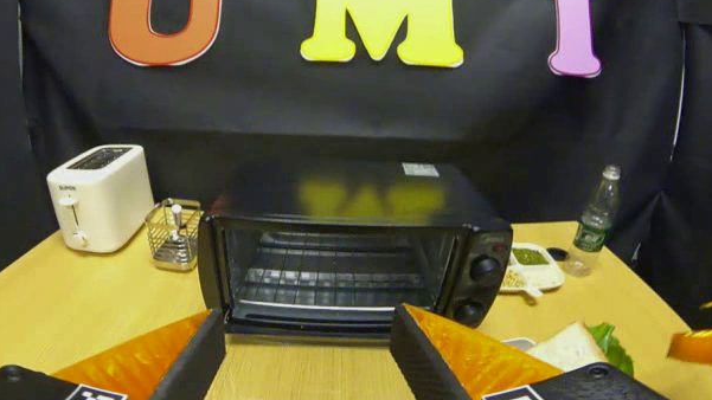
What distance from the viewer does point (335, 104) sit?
69.9 cm

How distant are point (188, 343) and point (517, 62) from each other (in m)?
0.794

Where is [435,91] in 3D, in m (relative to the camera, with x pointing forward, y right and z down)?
(0.706, 0.161, -0.238)

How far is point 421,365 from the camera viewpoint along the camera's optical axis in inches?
4.59

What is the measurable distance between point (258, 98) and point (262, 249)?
0.345 meters

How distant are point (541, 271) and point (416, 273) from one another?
0.715 ft

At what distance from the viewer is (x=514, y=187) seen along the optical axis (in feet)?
2.664

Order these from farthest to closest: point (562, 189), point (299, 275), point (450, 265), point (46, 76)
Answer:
point (562, 189) → point (46, 76) → point (299, 275) → point (450, 265)

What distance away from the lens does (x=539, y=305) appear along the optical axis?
48.3 cm

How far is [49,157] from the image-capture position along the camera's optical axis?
682 millimetres

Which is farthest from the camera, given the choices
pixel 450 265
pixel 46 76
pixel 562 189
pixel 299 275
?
pixel 562 189

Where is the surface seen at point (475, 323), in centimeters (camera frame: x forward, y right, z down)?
(39.7, 13.7, 16.2)

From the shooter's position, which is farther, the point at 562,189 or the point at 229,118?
the point at 562,189

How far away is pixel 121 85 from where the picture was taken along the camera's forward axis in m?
0.629

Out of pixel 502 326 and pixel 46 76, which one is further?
pixel 46 76

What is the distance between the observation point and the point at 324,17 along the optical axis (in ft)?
2.076

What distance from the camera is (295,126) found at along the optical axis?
708mm

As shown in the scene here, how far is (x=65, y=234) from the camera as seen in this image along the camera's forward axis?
478 millimetres

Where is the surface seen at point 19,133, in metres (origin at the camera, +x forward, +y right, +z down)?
(0.607, -0.777, -0.148)

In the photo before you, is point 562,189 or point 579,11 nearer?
point 579,11

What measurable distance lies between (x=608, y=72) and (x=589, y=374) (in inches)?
35.12

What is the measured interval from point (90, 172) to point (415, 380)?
0.554 m

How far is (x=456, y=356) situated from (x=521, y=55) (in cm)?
76.5
